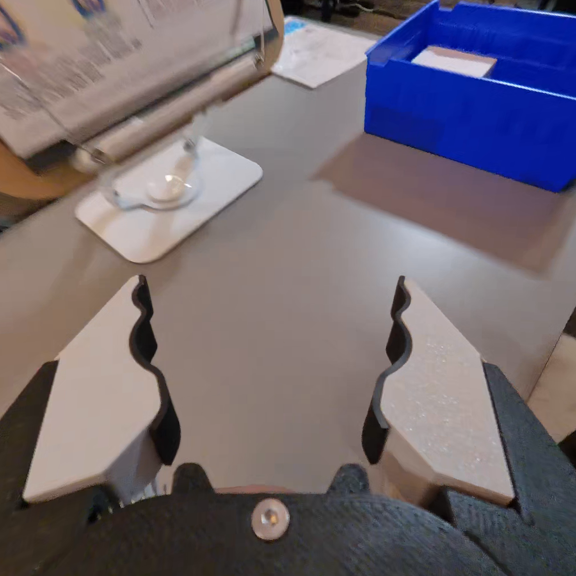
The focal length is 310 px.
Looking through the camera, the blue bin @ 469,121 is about 40.3 cm away.
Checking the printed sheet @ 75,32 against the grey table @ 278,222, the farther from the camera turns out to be the grey table.
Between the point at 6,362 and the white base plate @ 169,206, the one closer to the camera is the point at 6,362.
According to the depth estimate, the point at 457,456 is 6.3 cm from the camera.
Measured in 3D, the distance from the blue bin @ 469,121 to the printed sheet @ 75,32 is 40.9 cm.
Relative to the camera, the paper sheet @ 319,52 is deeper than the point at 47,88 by 44.5 cm.
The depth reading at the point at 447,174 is 43.6 cm.
